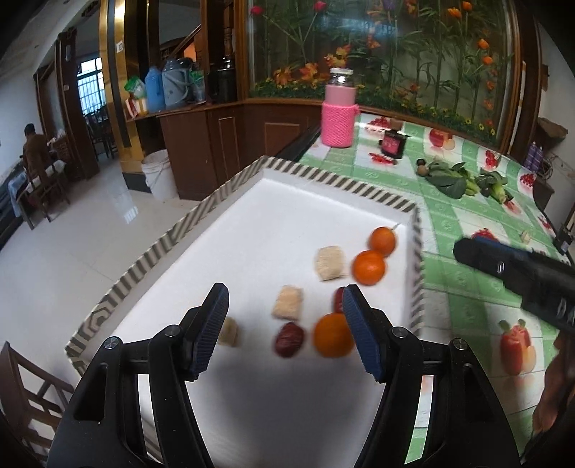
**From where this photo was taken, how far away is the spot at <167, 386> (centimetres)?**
I'd say 4.7 cm.

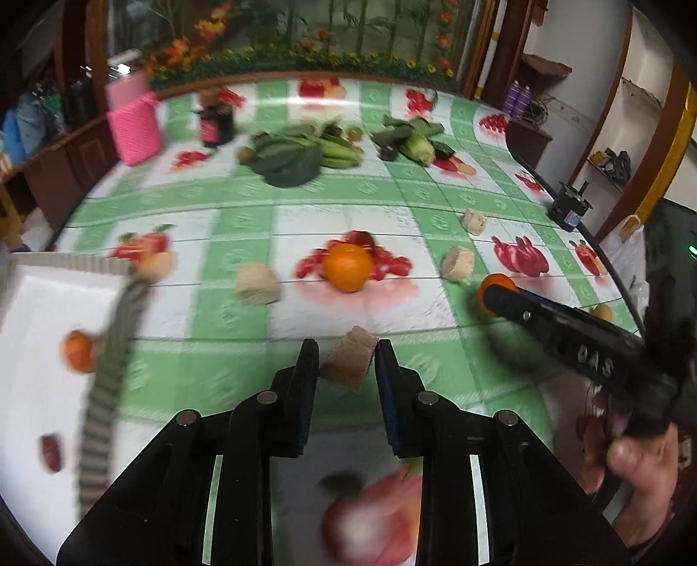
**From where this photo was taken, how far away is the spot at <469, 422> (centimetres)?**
I'd say 7.0 cm.

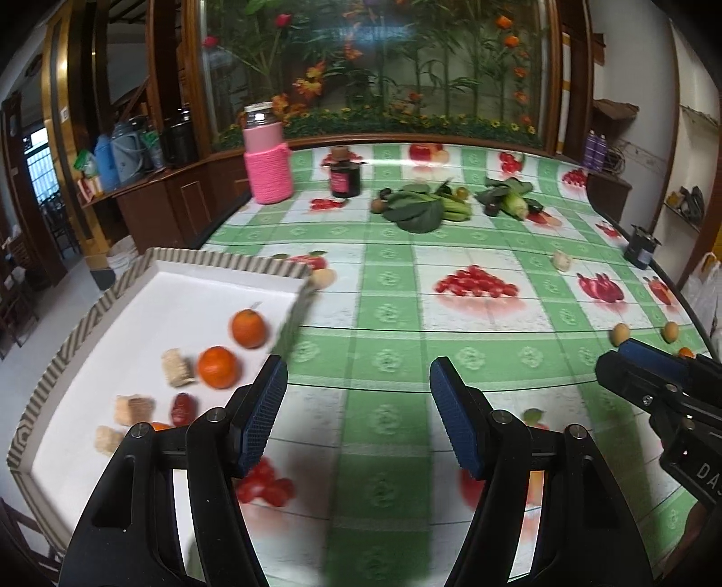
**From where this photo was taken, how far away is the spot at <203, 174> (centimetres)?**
I'd say 117.3 cm.

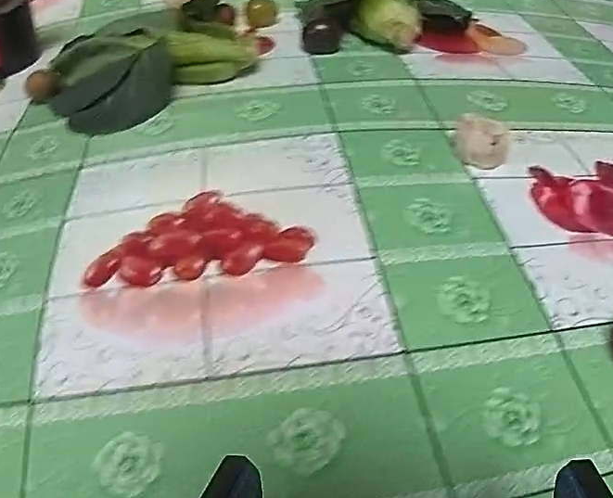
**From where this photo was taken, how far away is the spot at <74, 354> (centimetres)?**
I'd say 19.9 cm.

